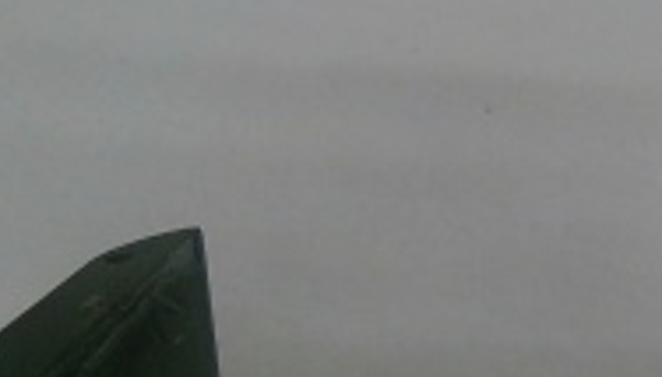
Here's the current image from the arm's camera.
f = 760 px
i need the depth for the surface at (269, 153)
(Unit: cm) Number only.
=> 14
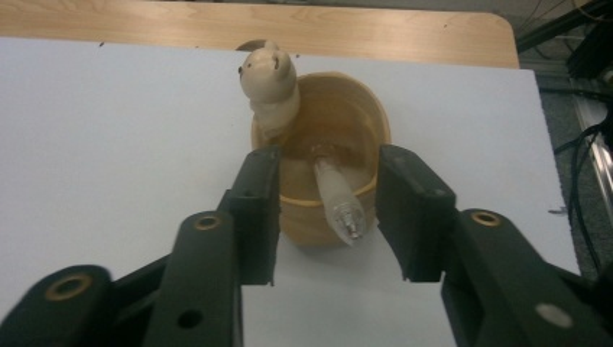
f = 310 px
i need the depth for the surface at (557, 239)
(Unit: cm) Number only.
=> 19
